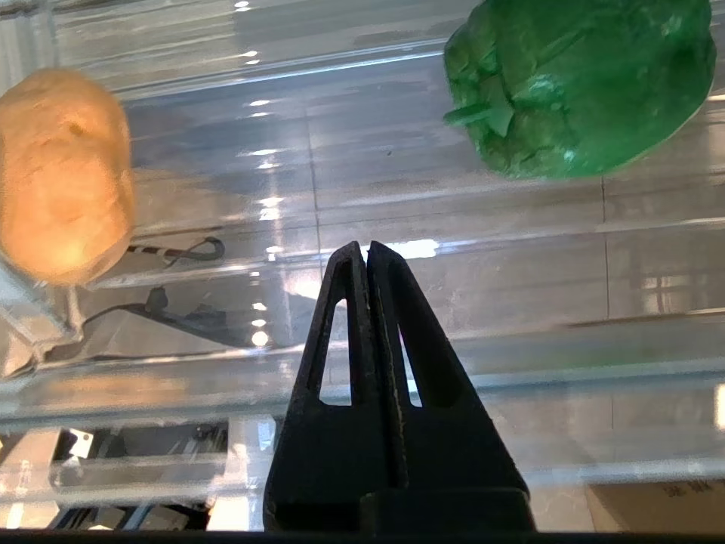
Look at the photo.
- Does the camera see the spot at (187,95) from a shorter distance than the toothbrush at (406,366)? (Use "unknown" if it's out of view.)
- unknown
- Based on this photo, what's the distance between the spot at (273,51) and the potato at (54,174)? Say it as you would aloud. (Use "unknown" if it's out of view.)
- fourteen centimetres
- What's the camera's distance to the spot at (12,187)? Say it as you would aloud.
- eighteen centimetres
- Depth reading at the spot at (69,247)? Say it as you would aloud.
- twenty centimetres
